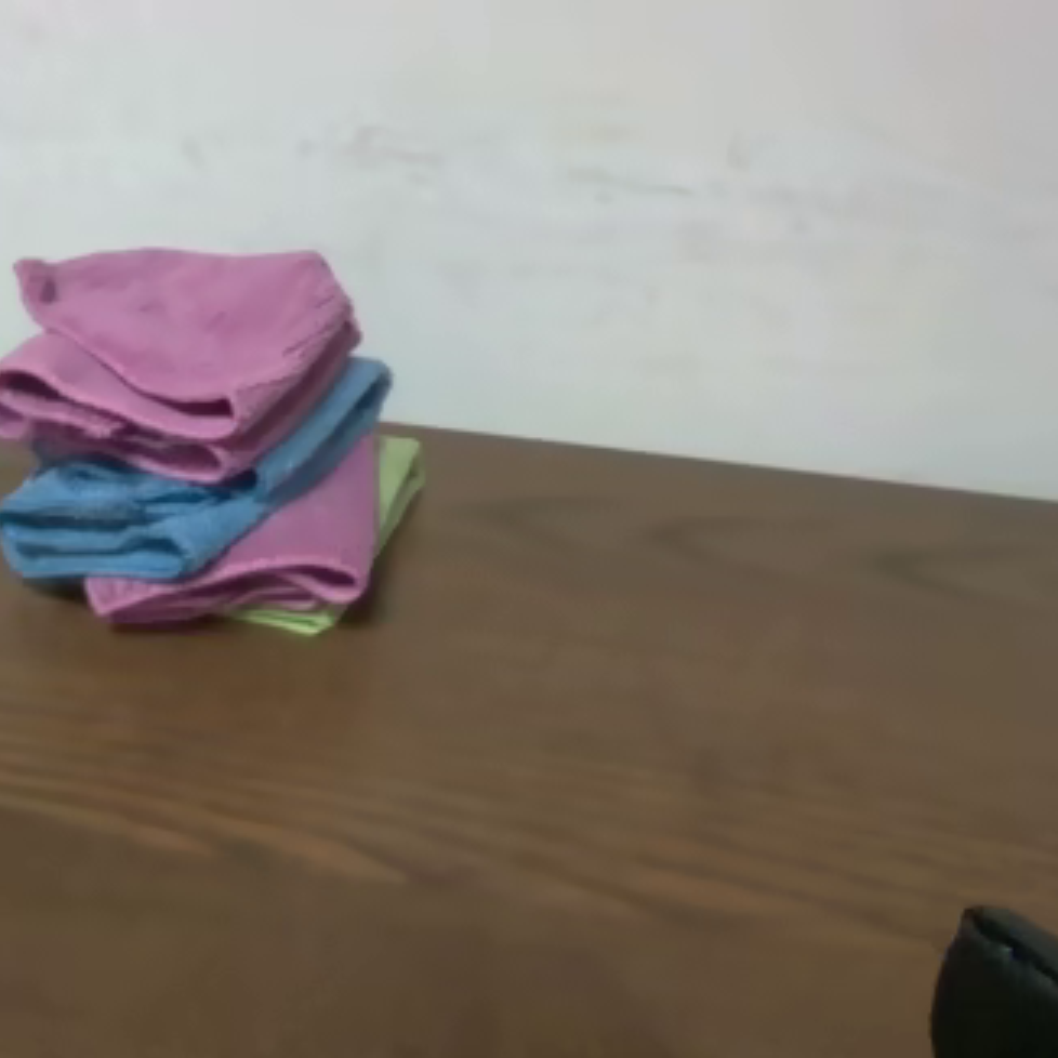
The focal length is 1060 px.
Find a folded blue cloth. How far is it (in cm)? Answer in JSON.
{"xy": [180, 514], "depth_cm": 39.5}
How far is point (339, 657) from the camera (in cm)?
42.2
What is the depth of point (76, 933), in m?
0.298
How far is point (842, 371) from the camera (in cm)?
60.8
